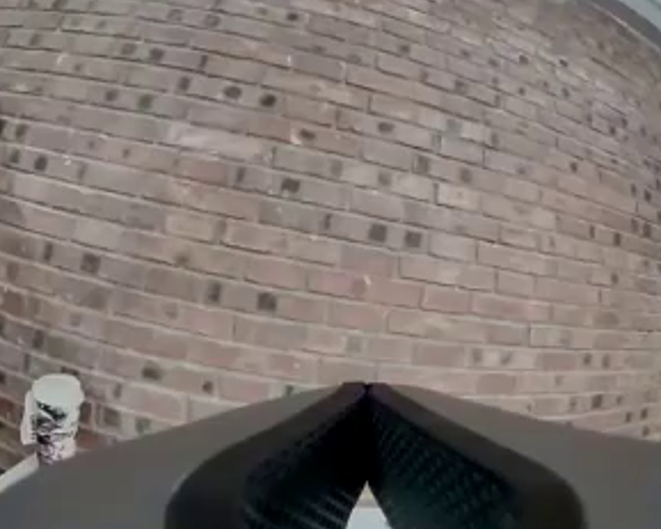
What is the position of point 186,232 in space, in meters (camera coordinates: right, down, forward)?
(-0.276, -0.057, 0.639)

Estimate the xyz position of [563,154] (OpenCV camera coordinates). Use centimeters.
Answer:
(62.9, -28.5, 78.2)

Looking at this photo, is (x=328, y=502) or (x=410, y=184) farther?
(x=410, y=184)

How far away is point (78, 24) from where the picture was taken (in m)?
0.609

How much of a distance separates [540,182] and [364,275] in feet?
1.702

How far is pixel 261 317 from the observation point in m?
0.655

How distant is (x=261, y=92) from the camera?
669 mm

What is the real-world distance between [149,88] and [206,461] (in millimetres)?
782

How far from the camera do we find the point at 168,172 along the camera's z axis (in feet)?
2.088

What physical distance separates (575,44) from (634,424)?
47.92 inches

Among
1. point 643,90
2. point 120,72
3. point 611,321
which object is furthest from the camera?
point 643,90

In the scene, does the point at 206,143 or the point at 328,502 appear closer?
the point at 328,502

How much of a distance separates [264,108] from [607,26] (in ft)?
4.260

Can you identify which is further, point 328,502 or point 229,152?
point 229,152

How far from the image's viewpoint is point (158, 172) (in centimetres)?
63.4

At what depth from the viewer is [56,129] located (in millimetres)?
602

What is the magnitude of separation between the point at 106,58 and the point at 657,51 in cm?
194.7

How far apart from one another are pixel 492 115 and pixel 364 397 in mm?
857

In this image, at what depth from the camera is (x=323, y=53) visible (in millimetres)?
693

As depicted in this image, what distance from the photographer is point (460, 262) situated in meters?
0.719

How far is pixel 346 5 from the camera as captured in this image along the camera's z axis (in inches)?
27.82

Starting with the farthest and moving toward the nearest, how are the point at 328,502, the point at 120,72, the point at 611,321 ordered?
the point at 611,321 → the point at 120,72 → the point at 328,502

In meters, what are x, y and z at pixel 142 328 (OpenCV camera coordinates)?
(-0.353, 0.126, 0.621)
